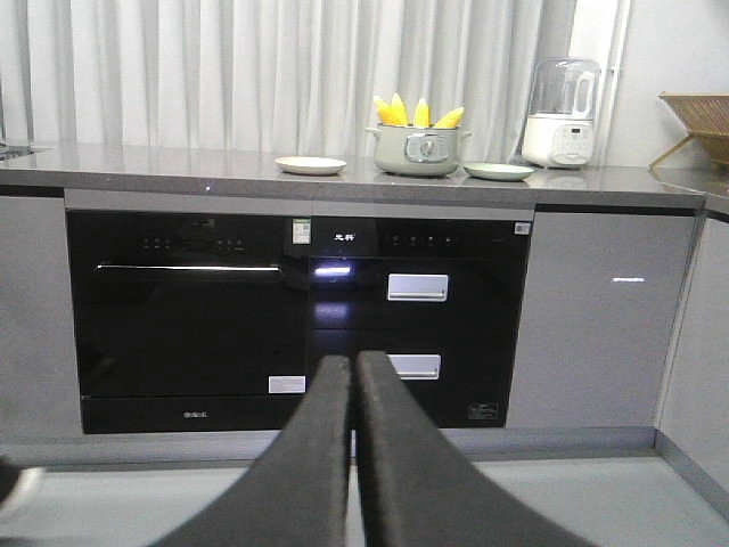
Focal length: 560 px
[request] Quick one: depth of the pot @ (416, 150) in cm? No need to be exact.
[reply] 149 cm.
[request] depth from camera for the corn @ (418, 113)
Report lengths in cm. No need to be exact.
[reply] 167 cm.
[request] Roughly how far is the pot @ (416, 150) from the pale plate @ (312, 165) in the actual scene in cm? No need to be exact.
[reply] 28 cm.
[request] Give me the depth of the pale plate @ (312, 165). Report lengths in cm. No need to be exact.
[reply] 147 cm.
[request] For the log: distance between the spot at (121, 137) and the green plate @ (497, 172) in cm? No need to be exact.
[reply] 127 cm.
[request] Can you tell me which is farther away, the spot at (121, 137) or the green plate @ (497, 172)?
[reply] The spot at (121, 137).
